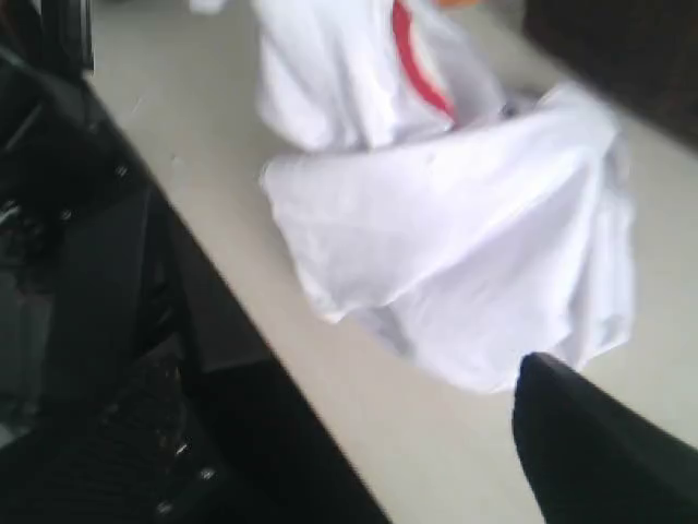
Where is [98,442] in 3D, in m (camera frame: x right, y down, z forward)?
(-0.038, 0.031, 0.083)

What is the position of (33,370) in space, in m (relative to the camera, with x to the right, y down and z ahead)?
(-0.270, 0.111, 0.466)

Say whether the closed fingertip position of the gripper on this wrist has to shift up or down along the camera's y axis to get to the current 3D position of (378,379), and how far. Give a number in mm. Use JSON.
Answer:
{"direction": "down", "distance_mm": 68}

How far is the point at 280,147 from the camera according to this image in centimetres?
51.2

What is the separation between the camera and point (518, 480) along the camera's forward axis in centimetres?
35.0

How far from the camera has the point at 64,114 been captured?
0.448 metres

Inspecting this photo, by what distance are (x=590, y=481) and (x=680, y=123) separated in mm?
373

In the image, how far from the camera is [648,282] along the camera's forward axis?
0.384 metres

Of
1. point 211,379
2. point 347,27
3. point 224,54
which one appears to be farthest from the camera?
point 224,54

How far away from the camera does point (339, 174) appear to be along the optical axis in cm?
28.0

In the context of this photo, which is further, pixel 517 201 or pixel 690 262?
pixel 690 262

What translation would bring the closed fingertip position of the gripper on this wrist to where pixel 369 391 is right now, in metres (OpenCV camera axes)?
(0.014, 0.077, 0.278)

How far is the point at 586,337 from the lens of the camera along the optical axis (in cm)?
37.8

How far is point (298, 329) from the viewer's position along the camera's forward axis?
43.3 centimetres

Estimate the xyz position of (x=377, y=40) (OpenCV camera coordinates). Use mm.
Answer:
(14, -95, 256)

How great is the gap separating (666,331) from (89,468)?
0.385 metres

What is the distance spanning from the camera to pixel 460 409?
14.72 inches

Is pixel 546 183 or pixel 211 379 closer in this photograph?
pixel 546 183

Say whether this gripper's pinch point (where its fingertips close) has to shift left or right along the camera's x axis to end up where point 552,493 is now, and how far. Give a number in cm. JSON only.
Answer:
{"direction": "right", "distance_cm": 3.7}

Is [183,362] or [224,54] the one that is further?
[224,54]

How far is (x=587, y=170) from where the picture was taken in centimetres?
30.0

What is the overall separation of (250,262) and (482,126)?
262mm

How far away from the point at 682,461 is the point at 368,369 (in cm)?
33.5

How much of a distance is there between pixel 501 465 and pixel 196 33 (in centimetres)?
52.6

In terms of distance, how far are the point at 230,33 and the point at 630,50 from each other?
40.0cm

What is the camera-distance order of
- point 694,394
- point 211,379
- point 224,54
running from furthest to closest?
point 224,54
point 211,379
point 694,394

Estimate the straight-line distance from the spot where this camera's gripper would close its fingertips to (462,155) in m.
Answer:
0.179
